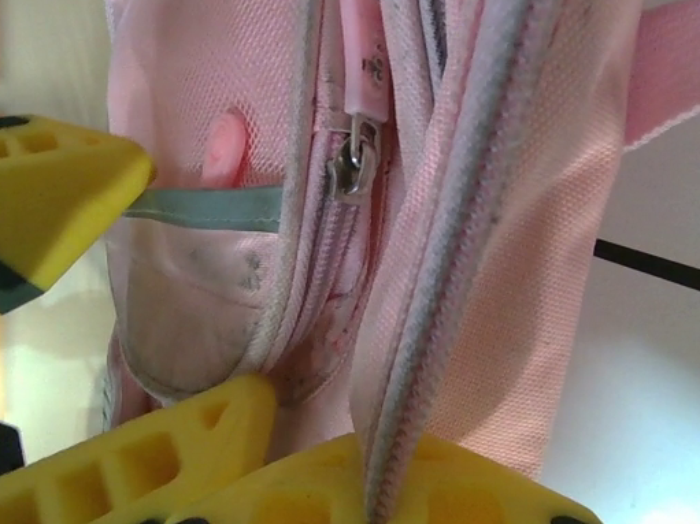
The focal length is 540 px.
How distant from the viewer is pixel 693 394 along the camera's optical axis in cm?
10.1

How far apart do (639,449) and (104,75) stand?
1.821ft

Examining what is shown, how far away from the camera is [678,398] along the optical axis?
104 millimetres

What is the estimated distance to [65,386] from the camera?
0.617 meters

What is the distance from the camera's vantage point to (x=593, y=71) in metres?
0.078

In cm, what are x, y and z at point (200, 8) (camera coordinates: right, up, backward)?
(-4.0, 6.7, -14.4)

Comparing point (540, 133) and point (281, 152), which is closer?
point (540, 133)

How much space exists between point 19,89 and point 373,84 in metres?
0.518

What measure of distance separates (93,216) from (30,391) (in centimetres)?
52.8

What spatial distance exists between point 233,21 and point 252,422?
94mm

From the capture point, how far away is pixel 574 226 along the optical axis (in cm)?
9.3

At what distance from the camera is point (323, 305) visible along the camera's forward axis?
0.118 metres

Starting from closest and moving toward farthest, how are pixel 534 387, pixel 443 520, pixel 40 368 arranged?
pixel 443 520 < pixel 534 387 < pixel 40 368

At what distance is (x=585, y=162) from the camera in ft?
0.287

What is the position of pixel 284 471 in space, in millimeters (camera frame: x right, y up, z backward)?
(-9, -29, -75)

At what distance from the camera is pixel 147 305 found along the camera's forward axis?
0.165 meters

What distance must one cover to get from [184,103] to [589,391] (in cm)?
13.0

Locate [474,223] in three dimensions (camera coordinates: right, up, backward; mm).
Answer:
(15, 5, -65)

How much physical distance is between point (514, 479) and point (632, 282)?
6.0 centimetres

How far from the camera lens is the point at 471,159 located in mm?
64

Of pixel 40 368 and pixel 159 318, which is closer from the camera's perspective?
pixel 159 318

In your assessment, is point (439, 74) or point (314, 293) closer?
point (439, 74)

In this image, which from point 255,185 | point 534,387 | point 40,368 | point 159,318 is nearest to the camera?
point 534,387
